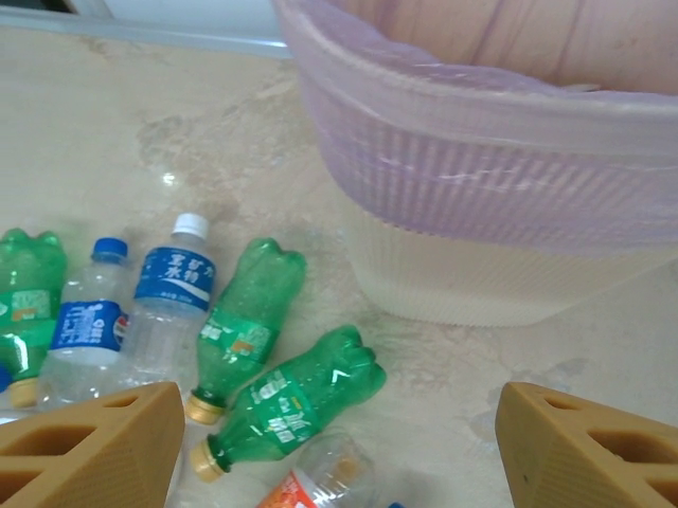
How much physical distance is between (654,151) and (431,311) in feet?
0.815

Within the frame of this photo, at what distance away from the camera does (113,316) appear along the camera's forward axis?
1.180 ft

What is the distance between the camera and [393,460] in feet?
1.116

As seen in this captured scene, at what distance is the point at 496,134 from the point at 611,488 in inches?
3.45

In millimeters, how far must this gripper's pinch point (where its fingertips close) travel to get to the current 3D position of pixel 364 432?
283

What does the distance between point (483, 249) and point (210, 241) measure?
0.309 metres

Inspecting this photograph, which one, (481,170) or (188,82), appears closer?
(481,170)

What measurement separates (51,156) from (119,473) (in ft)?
1.786

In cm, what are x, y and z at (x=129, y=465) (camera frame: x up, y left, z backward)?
(-3.8, 3.7, -7.3)

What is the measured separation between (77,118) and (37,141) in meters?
0.054

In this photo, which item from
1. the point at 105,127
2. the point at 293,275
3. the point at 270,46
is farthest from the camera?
the point at 270,46

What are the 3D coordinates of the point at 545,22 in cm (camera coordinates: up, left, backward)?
(17.8, -16.2, -32.2)

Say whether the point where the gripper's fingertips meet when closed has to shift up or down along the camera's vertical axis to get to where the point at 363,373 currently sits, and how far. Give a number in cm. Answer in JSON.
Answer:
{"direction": "down", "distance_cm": 6.0}

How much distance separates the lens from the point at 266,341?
0.347m

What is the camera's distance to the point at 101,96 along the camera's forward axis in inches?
20.86

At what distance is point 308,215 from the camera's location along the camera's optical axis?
43.9 centimetres

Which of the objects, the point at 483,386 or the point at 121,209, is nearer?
the point at 483,386

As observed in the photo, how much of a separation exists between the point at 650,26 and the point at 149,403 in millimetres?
373

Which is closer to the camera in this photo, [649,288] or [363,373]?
[363,373]

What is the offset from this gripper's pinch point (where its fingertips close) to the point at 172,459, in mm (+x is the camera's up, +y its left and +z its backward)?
(-12, 37, 3)

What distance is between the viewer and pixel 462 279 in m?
0.255

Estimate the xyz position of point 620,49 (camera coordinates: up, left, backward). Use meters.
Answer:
(0.151, -0.212, -0.309)

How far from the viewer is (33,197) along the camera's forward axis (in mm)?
472

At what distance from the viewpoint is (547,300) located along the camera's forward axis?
28.3cm

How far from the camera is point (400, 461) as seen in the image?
339mm

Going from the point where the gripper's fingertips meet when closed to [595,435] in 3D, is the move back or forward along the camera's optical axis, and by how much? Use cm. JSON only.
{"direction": "back", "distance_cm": 2.4}

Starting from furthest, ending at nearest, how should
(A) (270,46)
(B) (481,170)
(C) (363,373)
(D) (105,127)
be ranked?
(A) (270,46) > (D) (105,127) > (C) (363,373) > (B) (481,170)
